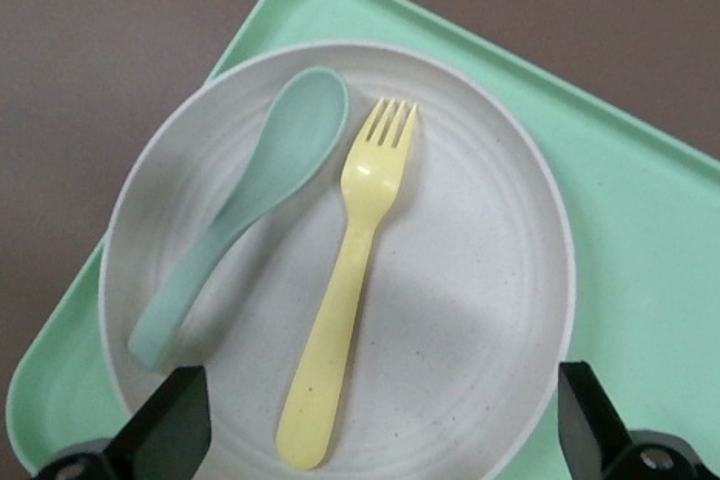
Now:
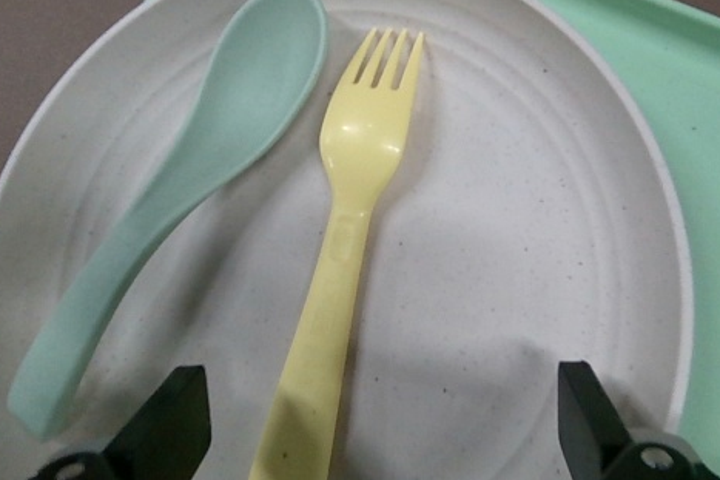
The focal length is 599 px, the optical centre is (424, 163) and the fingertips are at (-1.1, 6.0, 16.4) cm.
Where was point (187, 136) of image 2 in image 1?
[249, 170]
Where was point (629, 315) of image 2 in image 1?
[540, 310]
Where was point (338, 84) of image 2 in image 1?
[356, 138]
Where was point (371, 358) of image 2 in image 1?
[370, 329]
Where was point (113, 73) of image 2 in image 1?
[196, 121]
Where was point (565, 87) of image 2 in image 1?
[509, 153]
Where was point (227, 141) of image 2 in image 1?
[276, 174]
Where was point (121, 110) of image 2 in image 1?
[199, 146]
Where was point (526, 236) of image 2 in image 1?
[479, 253]
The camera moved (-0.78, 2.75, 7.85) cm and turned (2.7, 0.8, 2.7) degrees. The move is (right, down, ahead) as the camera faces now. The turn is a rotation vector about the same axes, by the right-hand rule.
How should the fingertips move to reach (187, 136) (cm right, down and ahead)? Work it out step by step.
Same point in image 1: (249, 170)
Lens distortion: small
Without the rotation = (249, 170) rotated by (-2.7, -0.8, -2.7) degrees = (241, 207)
Parallax in y = 207 - 136 = 71 px
Pixels from centre = 207 - 163 = 44 px
Depth = (focal length · move down - pixels from centre · move ahead) / parallax = (599 · 2.75 - 44 · 7.85) / 71 = (1647.25 - 345.4) / 71 = 1301.85 / 71 = 18.3 cm
Right of the camera = (x - centre x) · depth / focal length = (187 - 424) · 18.3 / 599 = -7.2 cm
Down from the camera = (y - centre y) · depth / focal length = (136 - 163) · 18.3 / 599 = -0.8 cm
From the fingertips = (right, down, depth) - fingertips = (-7.2, -0.8, 18.3) - (-1.1, 6.0, 16.4) = (-6.1, -6.8, 1.9) cm
If I closed now, would that point be between the fingertips? no
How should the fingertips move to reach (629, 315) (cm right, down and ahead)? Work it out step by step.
Same point in image 1: (540, 310)
Lens distortion: small
Without the rotation = (540, 310) rotated by (-2.7, -0.8, -2.7) degrees = (540, 334)
Parallax in x = 540 - 629 = -89 px
Pixels from centre = 540 - 424 = 116 px
Depth = (focal length · move right - pixels from centre · move ahead) / parallax = (599 · (-0.78) - 116 · 7.85) / (-89) = (-467.22 - 910.6) / (-89) = -1377.82 / (-89) = 15.5 cm
Right of the camera = (x - centre x) · depth / focal length = (629 - 424) · 15.5 / 599 = 5.3 cm
Down from the camera = (y - centre y) · depth / focal length = (315 - 163) · 15.5 / 599 = 3.9 cm
From the fingertips = (right, down, depth) - fingertips = (5.3, 3.9, 15.5) - (-1.1, 6.0, 16.4) = (6.4, -2.1, -0.9) cm
If I closed now, would that point be between the fingertips? no
